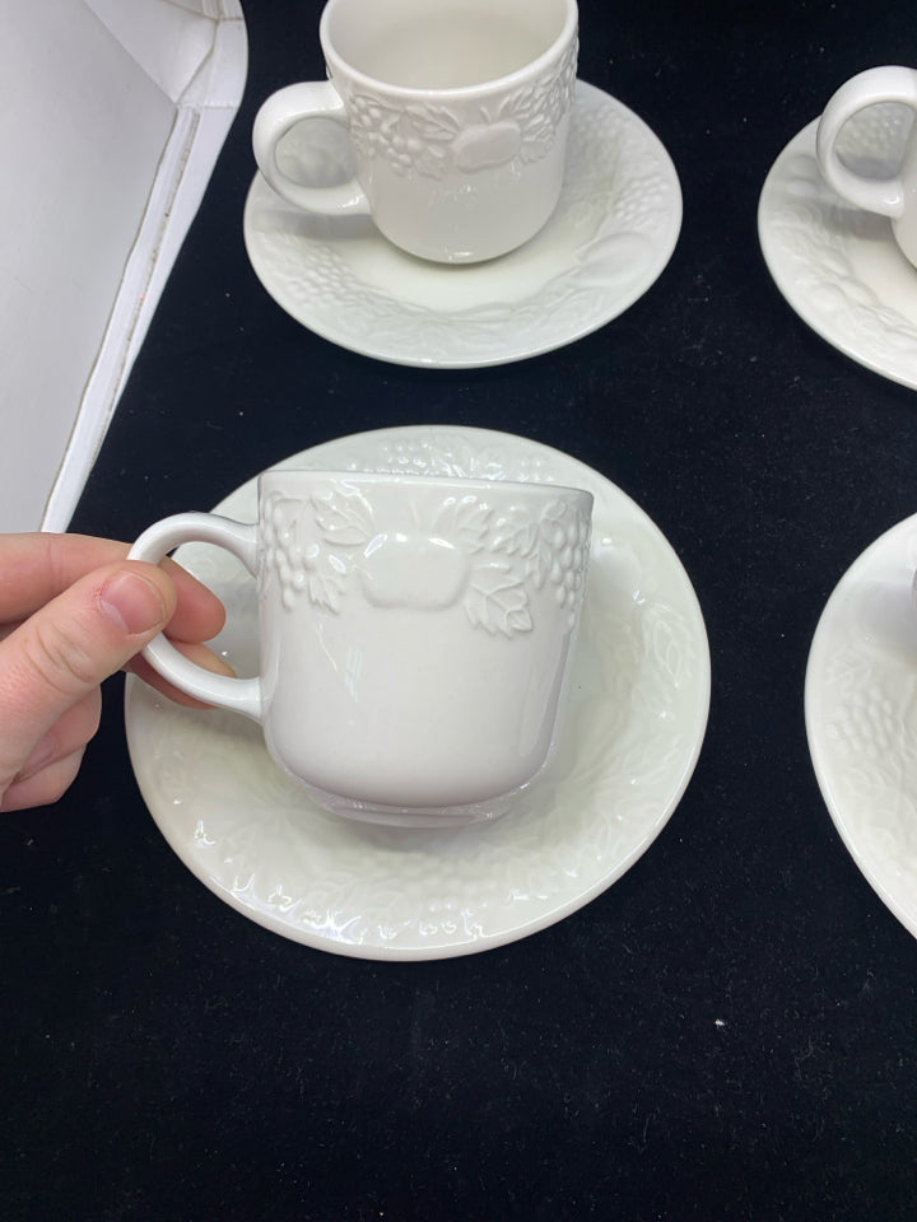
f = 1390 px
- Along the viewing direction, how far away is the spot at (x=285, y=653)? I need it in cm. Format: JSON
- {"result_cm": 34.4}
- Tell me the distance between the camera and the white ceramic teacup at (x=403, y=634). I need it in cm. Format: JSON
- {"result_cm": 32.7}
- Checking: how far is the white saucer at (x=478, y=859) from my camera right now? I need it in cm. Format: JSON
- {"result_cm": 36.8}
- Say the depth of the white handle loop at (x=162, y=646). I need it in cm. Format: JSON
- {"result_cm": 36.0}
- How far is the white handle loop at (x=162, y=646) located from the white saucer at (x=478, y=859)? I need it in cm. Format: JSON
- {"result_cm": 10.0}
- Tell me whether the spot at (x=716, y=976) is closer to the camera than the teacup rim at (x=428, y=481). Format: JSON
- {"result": false}
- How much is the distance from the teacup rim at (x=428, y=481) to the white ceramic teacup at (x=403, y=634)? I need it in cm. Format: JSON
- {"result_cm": 3.6}
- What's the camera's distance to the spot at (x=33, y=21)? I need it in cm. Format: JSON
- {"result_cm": 47.3}
